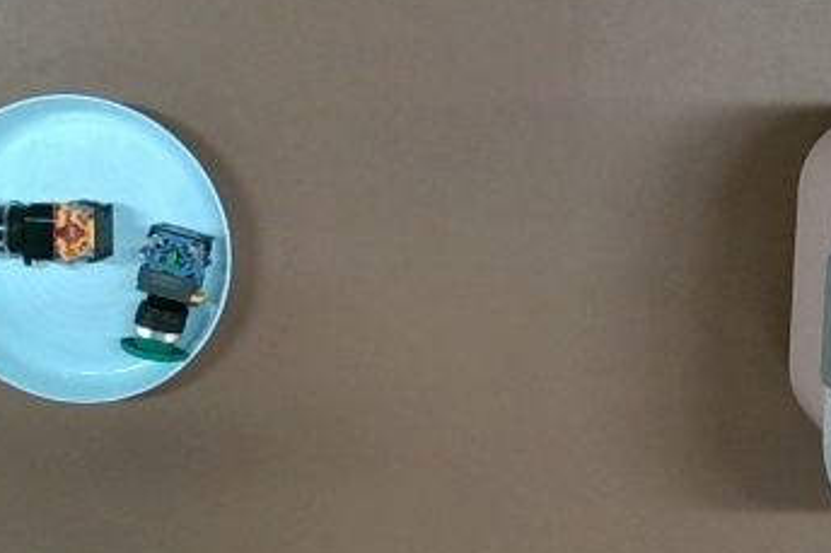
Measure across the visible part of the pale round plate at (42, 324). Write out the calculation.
Actual span ≈ 18.4 cm
Opposite edges: (76, 97), (76, 402)
Span in pixels = 402 − 97 = 305 px
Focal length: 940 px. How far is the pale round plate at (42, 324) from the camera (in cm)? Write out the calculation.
Depth = focal length × actual span ÷ span in pixels = 940 × 18.4 ÷ 305 = 56.7 cm
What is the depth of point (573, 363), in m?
0.59
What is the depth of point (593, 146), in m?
0.56
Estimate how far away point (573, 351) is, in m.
0.58
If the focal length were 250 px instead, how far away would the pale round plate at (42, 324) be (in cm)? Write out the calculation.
Depth = focal length × actual span ÷ span in pixels = 250 × 18.4 ÷ 305 = 15.1 cm
